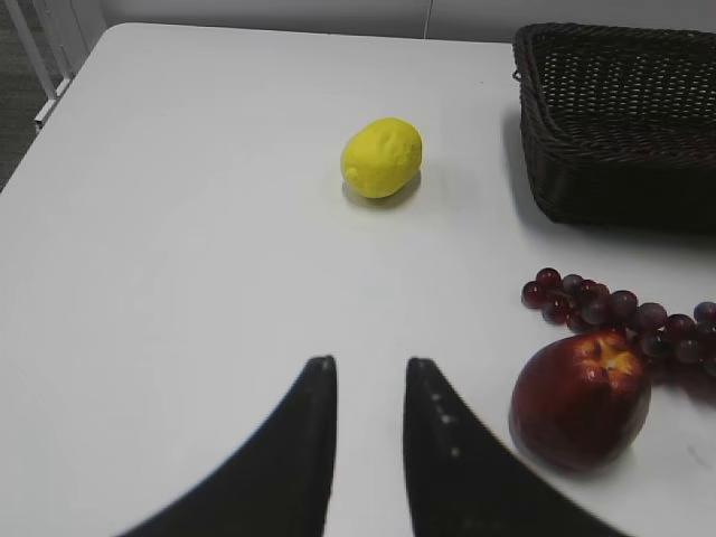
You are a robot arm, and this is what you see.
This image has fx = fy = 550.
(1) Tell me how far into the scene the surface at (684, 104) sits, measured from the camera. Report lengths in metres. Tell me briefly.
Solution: Looking through the camera, the surface at (684, 104) is about 0.528m away.
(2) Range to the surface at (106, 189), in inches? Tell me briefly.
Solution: The depth of the surface at (106, 189) is 18.3in.
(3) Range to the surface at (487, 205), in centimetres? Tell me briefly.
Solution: The range from the camera to the surface at (487, 205) is 46.7cm.
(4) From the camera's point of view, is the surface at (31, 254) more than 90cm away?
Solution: nope
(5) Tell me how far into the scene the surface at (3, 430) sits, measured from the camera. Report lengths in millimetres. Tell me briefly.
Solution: From the viewpoint of this photo, the surface at (3, 430) is 337mm away.
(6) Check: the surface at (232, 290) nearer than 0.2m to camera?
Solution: nope
